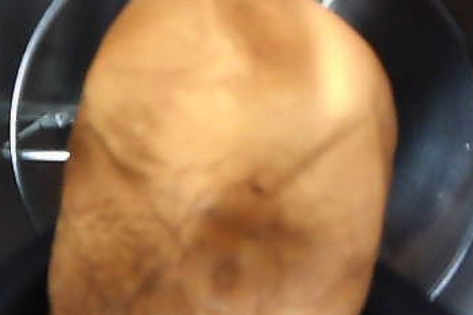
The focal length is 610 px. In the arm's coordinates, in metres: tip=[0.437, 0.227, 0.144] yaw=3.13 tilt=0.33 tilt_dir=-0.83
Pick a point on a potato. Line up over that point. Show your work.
Potato: at (224, 205)
Going straight down, the gripper lands at: (190, 241)
Error right in the image ~ 0.012 m
Error up in the image ~ 0.019 m
Image right, in the arm's axes = (cos(yaw), sin(yaw)) = (cos(3.13), sin(3.13)) = (-1.000, 0.012)
Image up, in the arm's axes = (-sin(yaw), cos(yaw)) = (-0.012, -1.000)
Move = error right * image right + error up * image up = 0.012 * (-1.000, 0.012) + 0.019 * (-0.012, -1.000) = (-0.012, -0.019) m
Goal = tip + move = (0.437, 0.227) + (-0.012, -0.019) = (0.425, 0.208) m
Distance to move = sqrt((-0.012)**2 + (-0.019)**2) = 0.022 m
Lined up already (within 0.02 m)? 0.022 >= 0.02, so no
